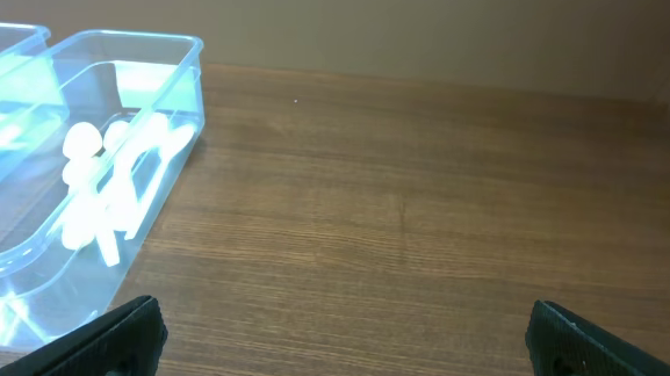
Give the pixel coordinates of the spoon container.
Answer:
<175, 99>
Does the spot at <256, 78> lie beyond 100 centimeters of the camera? (Y/N)
Answer:
N.
Do you think the spot at <206, 147> or the spot at <99, 176> is closer to the camera?
Answer:
The spot at <99, 176>.
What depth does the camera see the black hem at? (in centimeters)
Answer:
Can't see any black hem.
